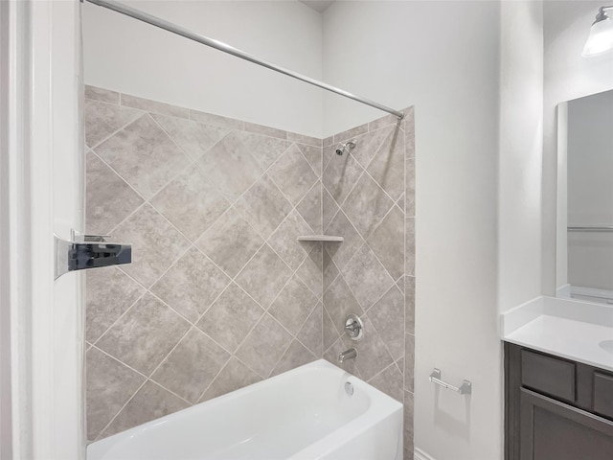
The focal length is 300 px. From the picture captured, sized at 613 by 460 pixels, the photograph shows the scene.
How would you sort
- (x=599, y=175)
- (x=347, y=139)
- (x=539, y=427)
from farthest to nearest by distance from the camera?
(x=347, y=139)
(x=599, y=175)
(x=539, y=427)

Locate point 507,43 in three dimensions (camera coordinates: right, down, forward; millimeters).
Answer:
(865, -803, 1281)

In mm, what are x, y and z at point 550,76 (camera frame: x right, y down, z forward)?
(1232, -777, 1503)

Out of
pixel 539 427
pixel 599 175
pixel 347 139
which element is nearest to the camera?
pixel 539 427

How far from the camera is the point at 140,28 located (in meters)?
1.46

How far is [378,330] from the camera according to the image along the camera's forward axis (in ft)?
5.67

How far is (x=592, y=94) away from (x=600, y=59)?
151 mm

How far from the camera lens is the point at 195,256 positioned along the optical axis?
5.22ft

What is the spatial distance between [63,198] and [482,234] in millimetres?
1407

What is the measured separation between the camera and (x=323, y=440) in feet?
4.16

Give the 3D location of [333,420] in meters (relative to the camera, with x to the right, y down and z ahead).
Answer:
(0.17, 1.16, 1.81)

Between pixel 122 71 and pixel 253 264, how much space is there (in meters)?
1.17

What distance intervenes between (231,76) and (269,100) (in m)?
0.27

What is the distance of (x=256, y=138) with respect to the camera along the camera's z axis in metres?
1.81

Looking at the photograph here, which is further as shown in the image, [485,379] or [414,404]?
[414,404]

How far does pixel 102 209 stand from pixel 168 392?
963 mm

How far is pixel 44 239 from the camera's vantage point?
1.10ft

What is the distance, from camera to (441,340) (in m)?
1.44

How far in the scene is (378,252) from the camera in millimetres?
1719

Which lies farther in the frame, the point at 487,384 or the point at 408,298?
the point at 408,298

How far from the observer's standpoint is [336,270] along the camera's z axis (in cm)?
200

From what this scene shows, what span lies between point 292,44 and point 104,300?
1887 millimetres

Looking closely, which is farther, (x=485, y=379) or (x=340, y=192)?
(x=340, y=192)
